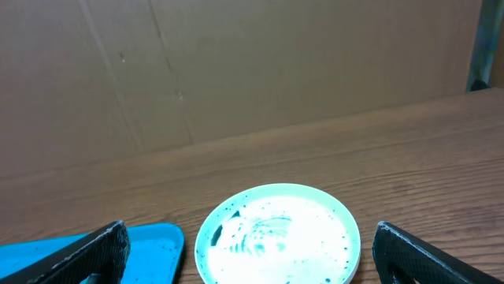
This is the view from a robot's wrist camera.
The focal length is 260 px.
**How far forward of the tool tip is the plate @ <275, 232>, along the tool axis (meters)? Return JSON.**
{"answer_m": 0.173}

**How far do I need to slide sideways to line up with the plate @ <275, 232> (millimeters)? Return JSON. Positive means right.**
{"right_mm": 31}

